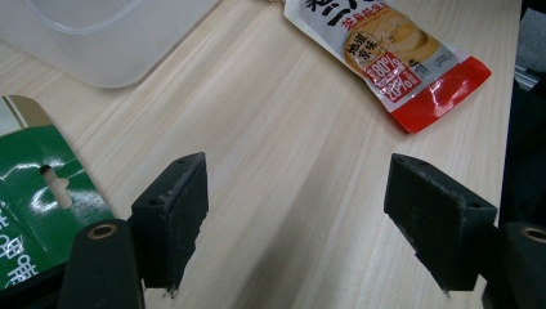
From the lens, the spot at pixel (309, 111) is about 6.8in away.
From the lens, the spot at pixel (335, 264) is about 5.3in away.
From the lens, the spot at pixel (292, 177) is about 6.0in away.
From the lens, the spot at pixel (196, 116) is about 6.5in away.
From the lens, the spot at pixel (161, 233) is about 2.5in away.
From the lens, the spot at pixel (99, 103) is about 6.3in away.
